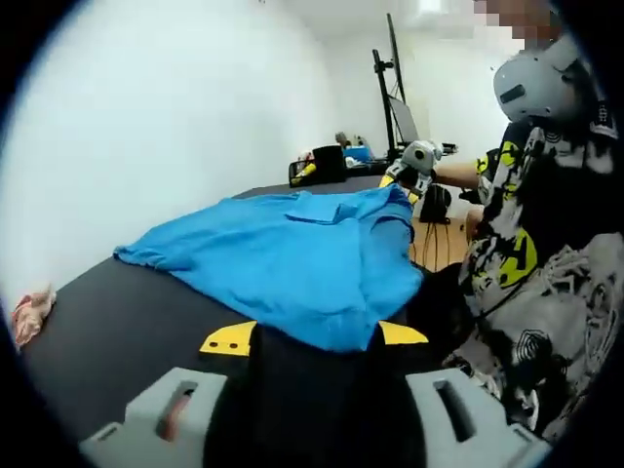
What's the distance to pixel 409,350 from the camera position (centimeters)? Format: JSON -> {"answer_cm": 7.6}
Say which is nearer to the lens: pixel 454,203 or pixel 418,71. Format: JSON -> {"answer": "pixel 418,71"}
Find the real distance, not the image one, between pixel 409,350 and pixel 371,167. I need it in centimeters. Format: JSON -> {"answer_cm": 135.3}
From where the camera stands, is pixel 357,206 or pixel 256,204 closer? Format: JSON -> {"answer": "pixel 357,206"}
